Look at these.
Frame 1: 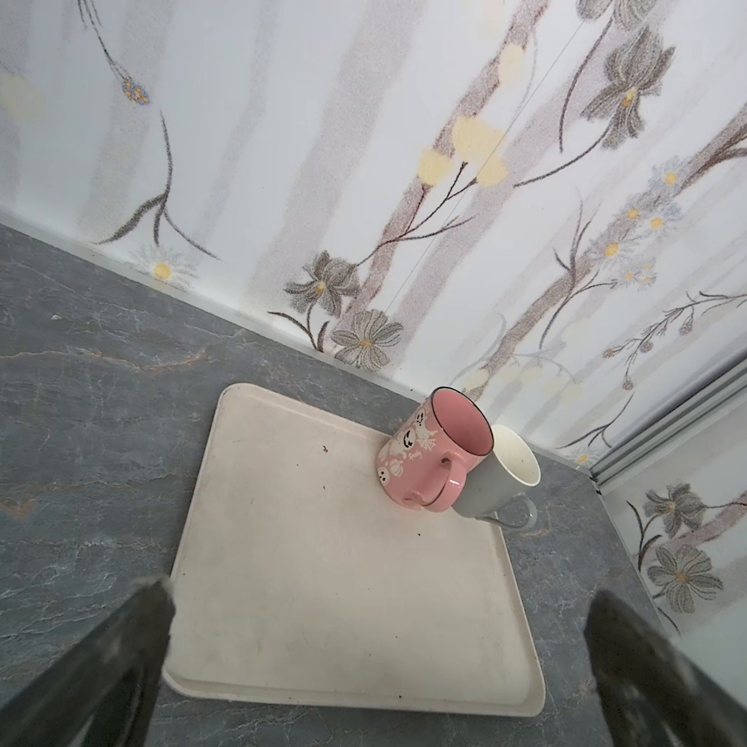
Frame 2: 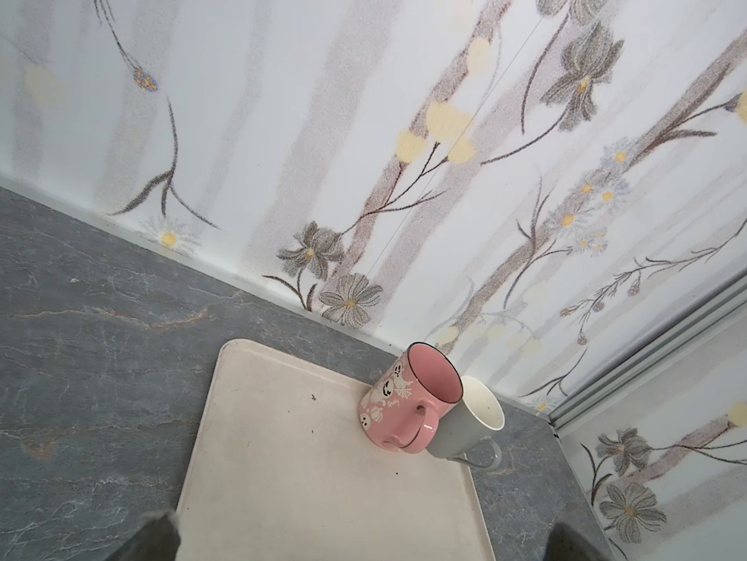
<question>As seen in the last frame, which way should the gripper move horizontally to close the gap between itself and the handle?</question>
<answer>Right</answer>
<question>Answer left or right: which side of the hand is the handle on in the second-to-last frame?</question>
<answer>Right</answer>
